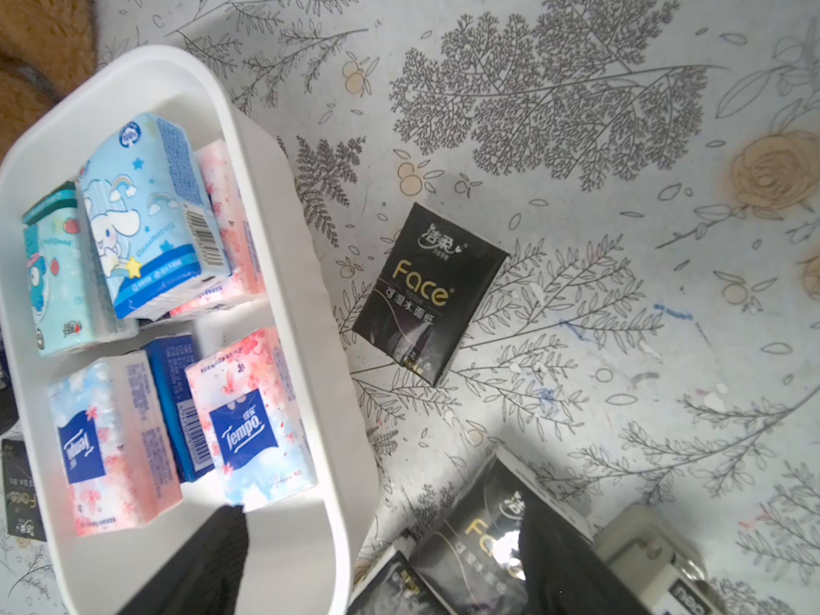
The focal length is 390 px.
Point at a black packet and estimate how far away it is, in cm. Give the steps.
Location: (440, 268)
Edges: (391, 356), (461, 228)
Size in pixels = √((461 - 391)² + (356 - 228)²) = 146 px
Physical size ≈ 6.0 cm
Depth = focal length × physical size / size in pixels = 390 × 6.0 / 146 = 16.0 cm
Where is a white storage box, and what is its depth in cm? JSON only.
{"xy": [308, 533], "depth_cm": 21.4}
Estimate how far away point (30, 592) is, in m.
0.301
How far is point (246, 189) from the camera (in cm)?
14.8
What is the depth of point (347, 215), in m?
0.206
